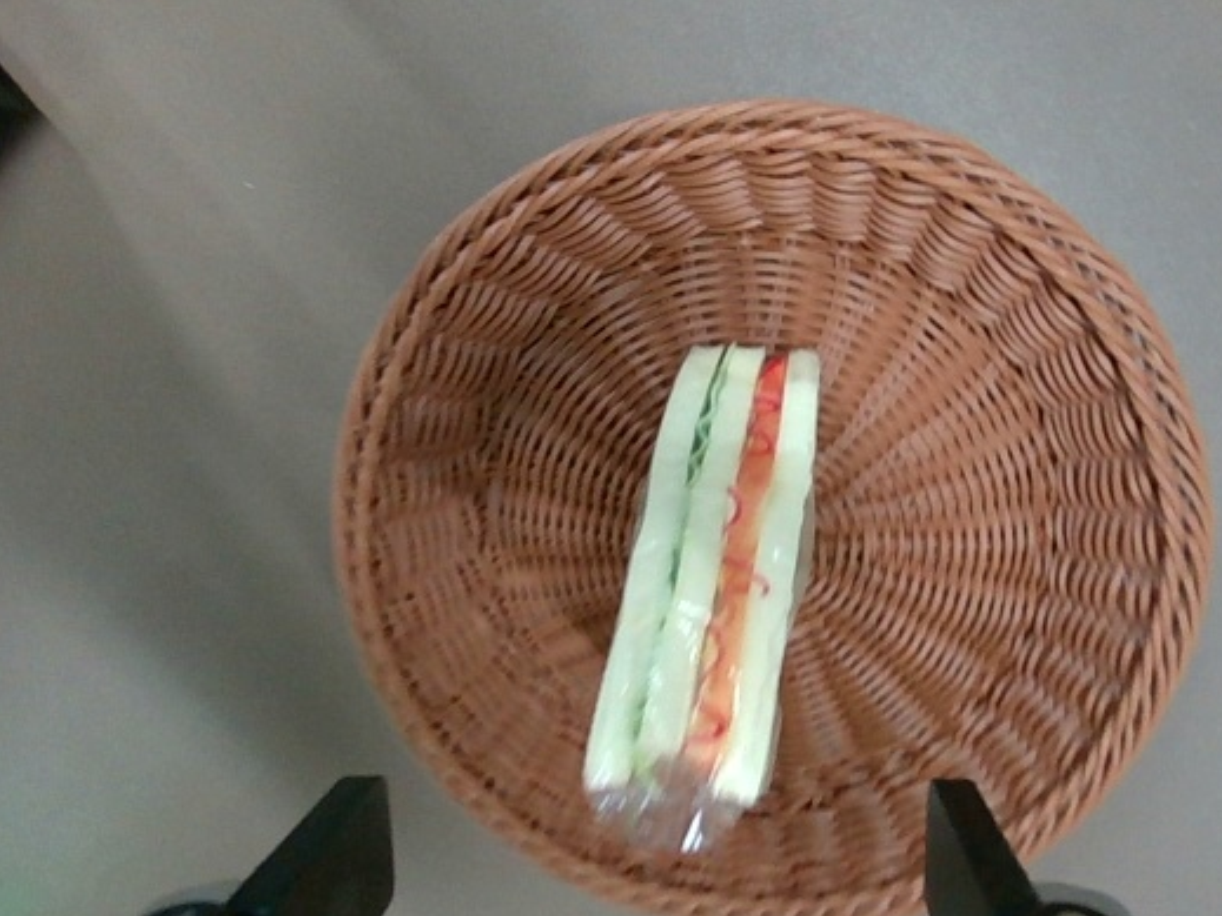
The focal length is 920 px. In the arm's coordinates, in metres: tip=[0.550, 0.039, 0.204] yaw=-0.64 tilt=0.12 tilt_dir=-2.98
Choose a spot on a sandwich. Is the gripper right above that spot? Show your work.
Sandwich: pixel (707, 592)
Spot straight below the gripper: (721, 586)
Gap right in the image ~ -0.004 m
Gap up in the image ~ -0.002 m
Image right, in the arm's axes = (cos(yaw), sin(yaw)) = (cos(-0.64), sin(-0.64)) = (0.802, -0.597)
Image up, in the arm's axes = (-sin(yaw), cos(yaw)) = (0.597, 0.802)
Move = gap right * image right + gap up * image up = -0.004 * (0.802, -0.597) + (-0.002) * (0.597, 0.802) = (-0.004, 0.001) m
New position = tip + move = (0.550, 0.039) + (-0.004, 0.001) = (0.546, 0.040) m
Length of the move = sqrt((-0.004)**2 + 0.001**2) = 0.004 m
Lined up (within 0.02 m)? 0.004 < 0.02, so yes
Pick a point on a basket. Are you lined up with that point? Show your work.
Basket: pixel (987, 441)
Spot straight below the gripper: (721, 586)
Gap right in the image ~ 0.090 m
Gap up in the image ~ 0.028 m
Image right, in the arm's axes = (cos(yaw), sin(yaw)) = (cos(-0.64), sin(-0.64)) = (0.802, -0.597)
Image up, in the arm's axes = (-sin(yaw), cos(yaw)) = (0.597, 0.802)
Move = gap right * image right + gap up * image up = 0.090 * (0.802, -0.597) + 0.028 * (0.597, 0.802) = (0.089, -0.031) m
New position = tip + move = (0.550, 0.039) + (0.089, -0.031) = (0.639, 0.008) m
Length of the move = sqrt(0.089**2 + (-0.031)**2) = 0.094 m
Lined up (within 0.02 m)? 0.094 >= 0.02, so no
